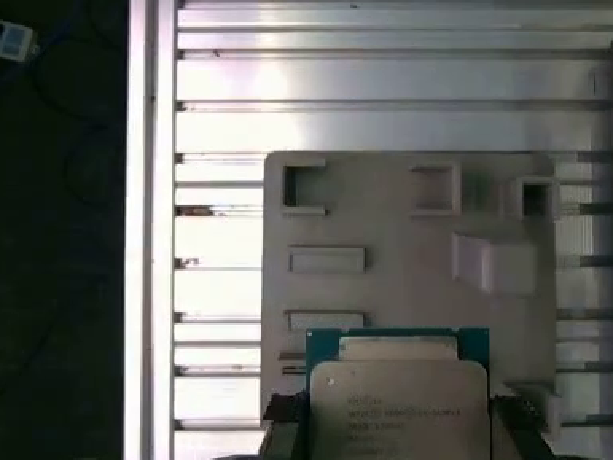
does the camera sit more than 10ft from the spot at (x=13, y=139)
True or false?
false
At what distance from the camera does the spot at (x=104, y=395) appear? Round it. Answer in a sentence.
It's 4ft away.
How much farther from the viewer is the spot at (x=88, y=430) than the spot at (x=368, y=177)? Round it. Answer in a sentence.
My estimate is 3ft.
Which is farther away in this picture, the spot at (x=75, y=292) or the spot at (x=588, y=51)? Tell me briefly.
The spot at (x=75, y=292), I'd say.
is the spot at (x=136, y=188) further away than 0.78ft from cam
True or false?
true
How much is the distance from the spot at (x=588, y=51) to the spot at (x=104, y=395)? Round it. Answer in a sentence.
It comes to 4ft.
